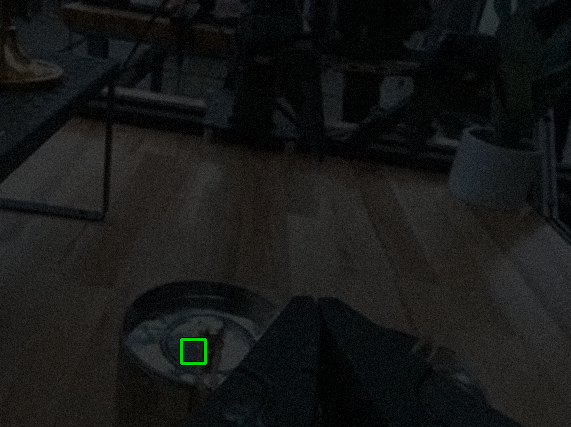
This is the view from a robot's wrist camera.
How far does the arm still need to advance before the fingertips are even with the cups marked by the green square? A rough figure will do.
10 cm.

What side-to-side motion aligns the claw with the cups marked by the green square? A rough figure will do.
4 cm left.

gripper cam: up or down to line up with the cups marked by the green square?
Down.

